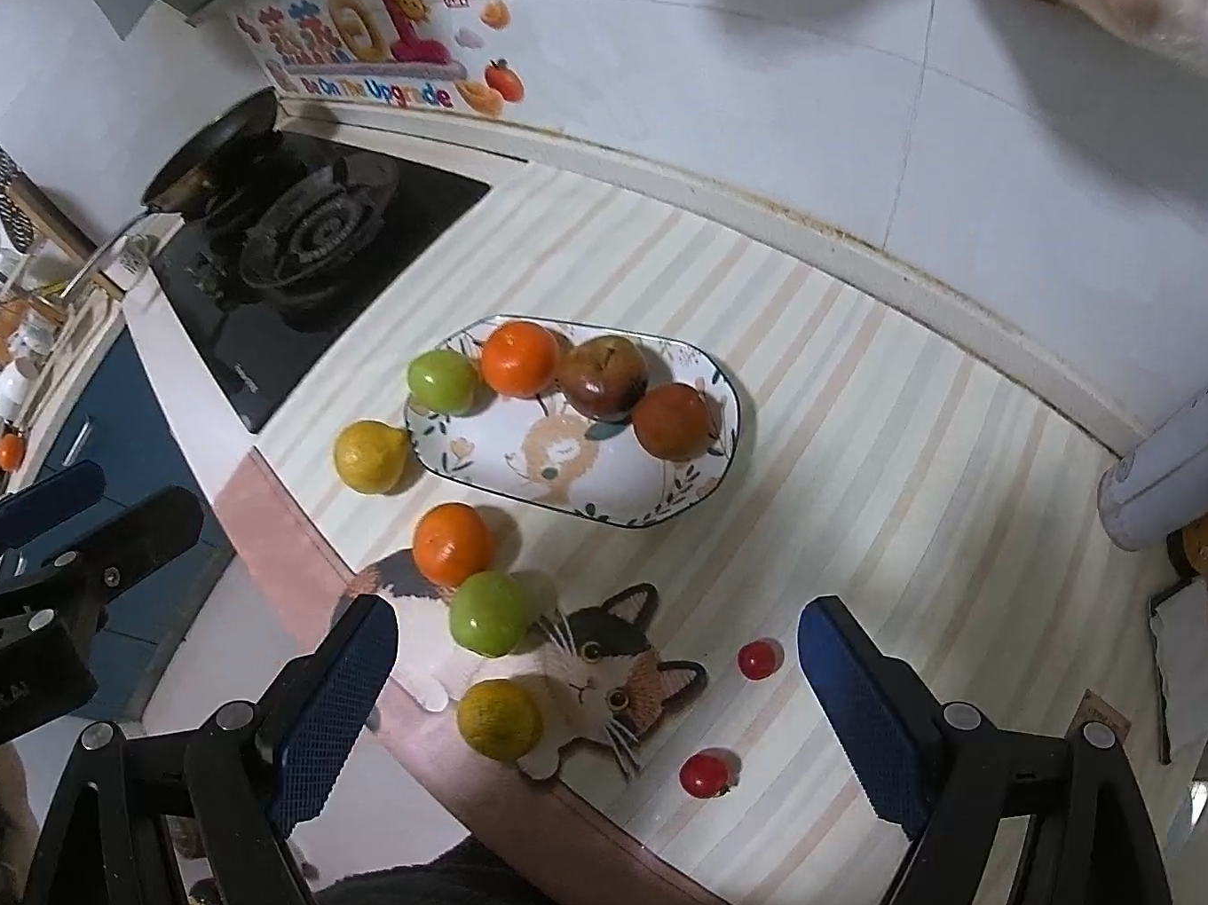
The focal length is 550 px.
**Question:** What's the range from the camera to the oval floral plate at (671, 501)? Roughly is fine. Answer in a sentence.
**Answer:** The distance between the camera and the oval floral plate at (671, 501) comes out to 0.39 metres.

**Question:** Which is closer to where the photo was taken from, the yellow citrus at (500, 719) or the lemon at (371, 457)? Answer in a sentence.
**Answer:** Of the yellow citrus at (500, 719) and the lemon at (371, 457), the one in front from the camera's view is the yellow citrus.

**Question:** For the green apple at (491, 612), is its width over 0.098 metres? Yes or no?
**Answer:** No

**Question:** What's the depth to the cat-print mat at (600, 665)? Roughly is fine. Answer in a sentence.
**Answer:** The distance between the camera and the cat-print mat at (600, 665) comes out to 0.37 metres.

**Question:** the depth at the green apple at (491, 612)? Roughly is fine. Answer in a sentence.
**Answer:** The photo places the green apple at (491, 612) at a depth of 0.35 metres.

